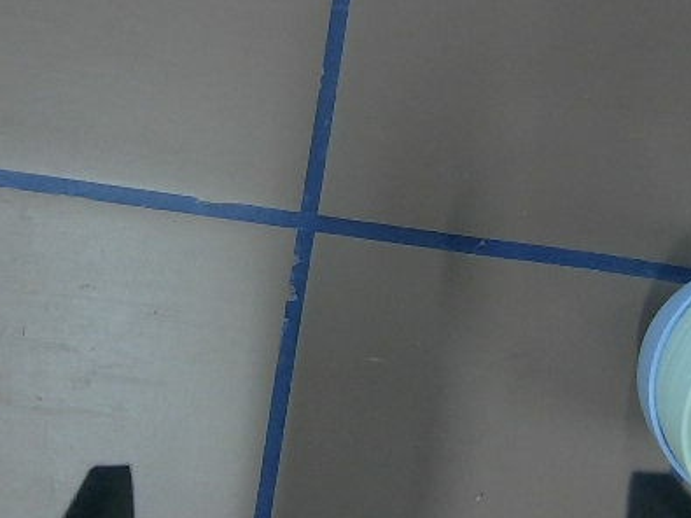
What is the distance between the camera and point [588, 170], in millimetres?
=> ~478 millimetres
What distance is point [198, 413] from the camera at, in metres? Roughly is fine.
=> ~0.48 metres
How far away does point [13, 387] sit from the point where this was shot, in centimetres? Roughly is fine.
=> ~47 centimetres
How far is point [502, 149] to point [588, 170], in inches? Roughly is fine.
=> ~2 inches
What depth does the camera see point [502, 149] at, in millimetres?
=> ~472 millimetres
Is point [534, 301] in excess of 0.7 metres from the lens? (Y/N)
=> N
